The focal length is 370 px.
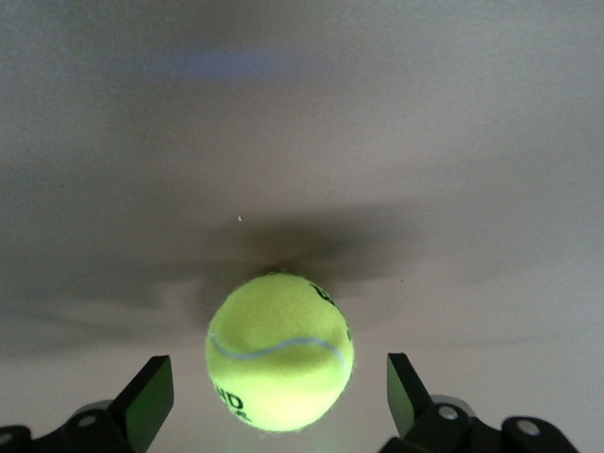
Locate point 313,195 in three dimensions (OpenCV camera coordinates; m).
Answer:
(0.004, -0.014, 0.156)

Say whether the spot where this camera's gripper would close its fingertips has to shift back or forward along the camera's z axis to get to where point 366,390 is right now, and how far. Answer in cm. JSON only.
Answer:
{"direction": "forward", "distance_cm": 9.4}

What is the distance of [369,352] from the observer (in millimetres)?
229

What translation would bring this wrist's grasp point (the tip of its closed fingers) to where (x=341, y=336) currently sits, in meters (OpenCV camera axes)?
(0.027, -0.013, -0.008)

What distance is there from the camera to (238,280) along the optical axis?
0.605 feet

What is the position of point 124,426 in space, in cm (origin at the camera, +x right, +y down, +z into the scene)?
(-5.5, 6.1, 11.1)

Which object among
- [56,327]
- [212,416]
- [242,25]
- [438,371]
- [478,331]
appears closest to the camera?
[242,25]

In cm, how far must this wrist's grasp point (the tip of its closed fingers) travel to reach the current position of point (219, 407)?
12.8

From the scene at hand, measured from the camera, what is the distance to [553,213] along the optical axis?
0.170 metres

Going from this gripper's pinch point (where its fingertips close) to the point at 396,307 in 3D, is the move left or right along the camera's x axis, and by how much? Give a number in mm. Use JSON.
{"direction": "right", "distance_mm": 63}

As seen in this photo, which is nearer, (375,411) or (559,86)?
(559,86)

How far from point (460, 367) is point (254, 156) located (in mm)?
204

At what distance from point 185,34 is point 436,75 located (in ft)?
0.282

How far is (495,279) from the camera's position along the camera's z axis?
0.640 ft

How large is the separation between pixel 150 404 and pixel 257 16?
13.5 cm

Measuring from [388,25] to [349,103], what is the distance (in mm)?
27

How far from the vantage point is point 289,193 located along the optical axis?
15.5 centimetres

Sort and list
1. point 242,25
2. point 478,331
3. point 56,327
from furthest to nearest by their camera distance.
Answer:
point 478,331 > point 56,327 > point 242,25

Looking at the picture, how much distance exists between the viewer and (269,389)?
0.461 feet

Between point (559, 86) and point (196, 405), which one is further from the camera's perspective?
point (196, 405)

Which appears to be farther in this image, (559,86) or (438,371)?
(438,371)

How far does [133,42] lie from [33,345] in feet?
0.604

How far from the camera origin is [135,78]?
12.3 centimetres

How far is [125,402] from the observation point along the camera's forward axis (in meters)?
0.115

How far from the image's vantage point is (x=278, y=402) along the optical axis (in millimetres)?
142

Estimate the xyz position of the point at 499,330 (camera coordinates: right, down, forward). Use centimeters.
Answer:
(12.0, 6.3, 22.4)

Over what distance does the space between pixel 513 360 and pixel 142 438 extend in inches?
9.19
